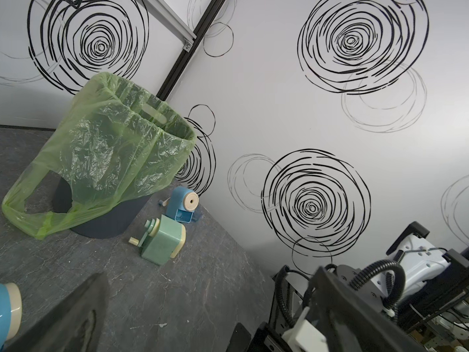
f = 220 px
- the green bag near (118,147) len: 0.299 metres
